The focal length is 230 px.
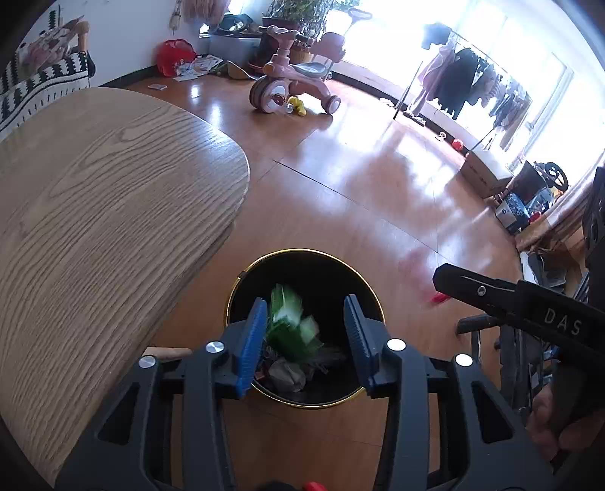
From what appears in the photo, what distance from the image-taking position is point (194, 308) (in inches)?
19.77

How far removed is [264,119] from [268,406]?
1273mm

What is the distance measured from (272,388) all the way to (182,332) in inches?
9.46

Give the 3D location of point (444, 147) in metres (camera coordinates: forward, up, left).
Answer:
(2.061, 1.083, -1.569)

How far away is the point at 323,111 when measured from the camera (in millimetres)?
1436

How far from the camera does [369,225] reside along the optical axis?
2.800 ft

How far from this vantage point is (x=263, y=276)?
379 mm

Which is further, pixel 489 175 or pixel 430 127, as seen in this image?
pixel 430 127

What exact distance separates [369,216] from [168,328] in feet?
2.58

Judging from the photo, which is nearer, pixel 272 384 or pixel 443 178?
pixel 272 384

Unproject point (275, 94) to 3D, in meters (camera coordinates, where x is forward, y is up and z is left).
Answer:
(1.038, 0.800, 0.147)

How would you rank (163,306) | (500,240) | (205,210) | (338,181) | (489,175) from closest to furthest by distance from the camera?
(163,306) → (205,210) → (338,181) → (500,240) → (489,175)

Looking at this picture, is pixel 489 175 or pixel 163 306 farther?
pixel 489 175

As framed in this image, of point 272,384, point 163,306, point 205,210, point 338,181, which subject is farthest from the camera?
point 338,181

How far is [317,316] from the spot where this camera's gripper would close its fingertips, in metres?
0.39

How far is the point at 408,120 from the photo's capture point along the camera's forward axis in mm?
2164

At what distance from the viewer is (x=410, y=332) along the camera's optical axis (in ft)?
2.06

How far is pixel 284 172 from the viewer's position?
0.89 m

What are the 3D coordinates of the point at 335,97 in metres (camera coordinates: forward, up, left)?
(1.324, 0.994, -0.214)

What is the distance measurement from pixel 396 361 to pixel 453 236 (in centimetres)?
122.2

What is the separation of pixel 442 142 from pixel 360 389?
2.80 m

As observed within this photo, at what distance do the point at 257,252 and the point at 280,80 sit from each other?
1.00m

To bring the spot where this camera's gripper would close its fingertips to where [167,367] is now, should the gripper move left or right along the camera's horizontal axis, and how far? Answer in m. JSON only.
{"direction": "left", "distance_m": 0.050}

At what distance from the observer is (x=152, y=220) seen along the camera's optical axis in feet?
0.39

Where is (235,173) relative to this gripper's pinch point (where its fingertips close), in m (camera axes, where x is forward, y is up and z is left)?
(0.032, 0.089, 0.051)

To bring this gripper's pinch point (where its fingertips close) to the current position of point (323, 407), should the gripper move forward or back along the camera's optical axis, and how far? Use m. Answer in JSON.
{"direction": "forward", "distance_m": 0.112}

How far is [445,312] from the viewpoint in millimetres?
716
